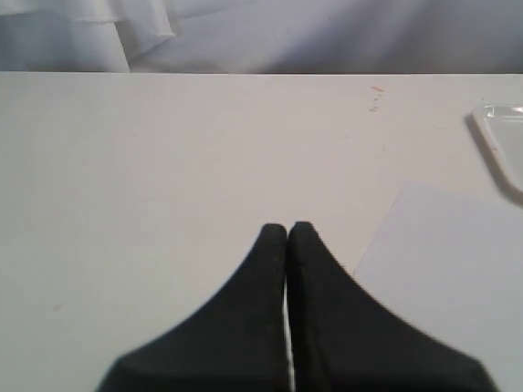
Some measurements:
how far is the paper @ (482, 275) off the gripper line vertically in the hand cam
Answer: 138 millimetres down
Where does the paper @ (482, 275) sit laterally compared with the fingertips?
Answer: 150 millimetres to the right
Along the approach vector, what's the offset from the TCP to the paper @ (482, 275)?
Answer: 191 millimetres
